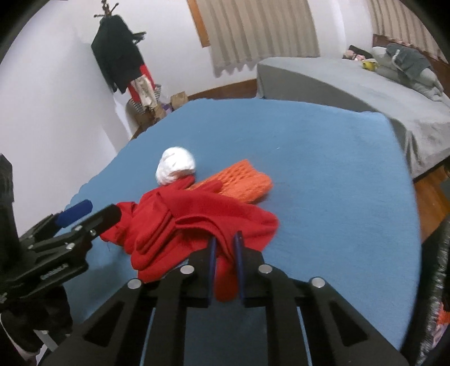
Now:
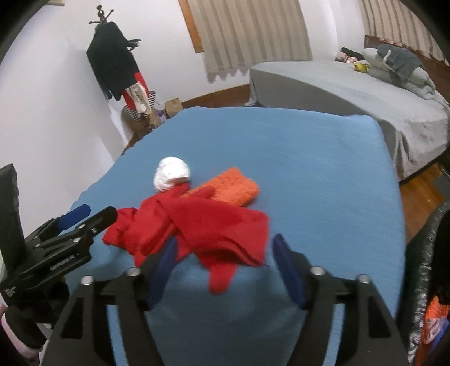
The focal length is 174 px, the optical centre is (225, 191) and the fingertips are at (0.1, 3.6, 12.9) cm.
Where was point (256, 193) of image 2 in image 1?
[268, 188]
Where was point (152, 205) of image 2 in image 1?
[152, 199]
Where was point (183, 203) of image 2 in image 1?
[186, 198]
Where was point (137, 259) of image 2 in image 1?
[134, 259]
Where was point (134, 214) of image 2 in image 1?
[134, 208]
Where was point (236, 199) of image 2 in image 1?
[246, 194]
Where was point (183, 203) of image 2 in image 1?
[186, 197]
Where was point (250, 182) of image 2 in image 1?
[262, 176]
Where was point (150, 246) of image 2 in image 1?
[147, 243]
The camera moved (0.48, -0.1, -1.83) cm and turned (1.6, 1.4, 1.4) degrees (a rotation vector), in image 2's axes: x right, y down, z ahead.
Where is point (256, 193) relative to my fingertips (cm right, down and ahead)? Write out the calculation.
Match in image 1: (268, 188)
Lens distortion: small
With the camera's turn undone = (268, 188) rotated by (-1.6, -1.4, -1.4) degrees = (263, 192)
Parallax in x = 263 - 256 = 7 px, too small to triangulate
Depth ≈ 18.2 cm
Right of the camera = (x - centre x) × depth / focal length = (256 - 225) × 18.2 / 174 = 3.2 cm
Down from the camera = (y - centre y) × depth / focal length = (193 - 191) × 18.2 / 174 = 0.2 cm
Offset = (right, down, depth) - fingertips = (3.2, 0.2, 18.2) - (0.1, 3.6, 12.9) = (3.1, -3.4, 5.3) cm
Between the fingers? no
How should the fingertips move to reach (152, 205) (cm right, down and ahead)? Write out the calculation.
Match in image 1: (152, 199)
Lens distortion: small
With the camera's turn undone = (152, 199) rotated by (-1.6, -1.4, -1.4) degrees = (147, 206)
Parallax in x = 147 - 152 = -5 px, too small to triangulate
Depth ≈ 19.1 cm
Right of the camera ≈ -8.6 cm
Down from the camera ≈ 1.6 cm
Offset = (right, down, depth) - fingertips = (-8.6, 1.6, 19.1) - (0.1, 3.6, 12.9) = (-8.7, -2.0, 6.2) cm
Between the fingers? no
